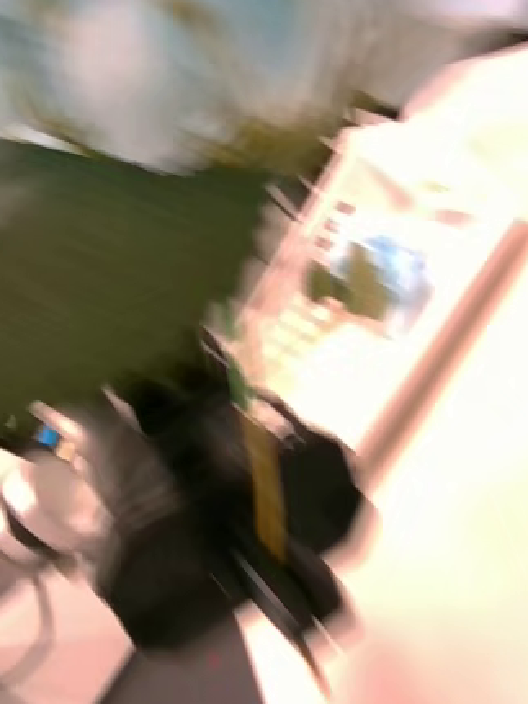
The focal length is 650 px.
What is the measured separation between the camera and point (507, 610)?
41.6cm

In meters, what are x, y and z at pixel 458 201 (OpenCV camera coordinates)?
(0.203, -0.157, 0.685)

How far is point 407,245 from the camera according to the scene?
76.0cm

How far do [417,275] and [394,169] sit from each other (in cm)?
13.1

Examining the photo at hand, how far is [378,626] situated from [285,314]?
41.9cm

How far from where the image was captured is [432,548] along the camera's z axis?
19.81 inches

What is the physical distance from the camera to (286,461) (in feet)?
0.872

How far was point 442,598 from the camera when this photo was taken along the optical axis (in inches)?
18.43

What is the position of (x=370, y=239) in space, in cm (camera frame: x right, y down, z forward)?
(13.2, -14.1, 81.6)

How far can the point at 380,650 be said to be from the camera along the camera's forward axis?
19.57 inches

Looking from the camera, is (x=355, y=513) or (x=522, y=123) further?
(x=522, y=123)

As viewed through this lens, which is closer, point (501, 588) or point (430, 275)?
point (501, 588)

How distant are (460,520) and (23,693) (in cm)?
287.9

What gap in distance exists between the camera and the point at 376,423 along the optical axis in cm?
60.4

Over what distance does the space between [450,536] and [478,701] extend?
0.121m

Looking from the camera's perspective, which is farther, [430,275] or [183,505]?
[430,275]

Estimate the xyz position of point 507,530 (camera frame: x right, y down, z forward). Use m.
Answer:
(0.171, 0.125, 0.449)

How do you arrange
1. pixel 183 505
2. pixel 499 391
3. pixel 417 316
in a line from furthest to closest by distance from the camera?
pixel 417 316, pixel 499 391, pixel 183 505

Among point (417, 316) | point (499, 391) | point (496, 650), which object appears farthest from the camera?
point (417, 316)

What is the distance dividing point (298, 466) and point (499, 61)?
0.717 metres

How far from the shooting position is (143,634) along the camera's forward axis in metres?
0.254

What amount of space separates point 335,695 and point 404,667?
0.265 ft

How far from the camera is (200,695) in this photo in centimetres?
219.5
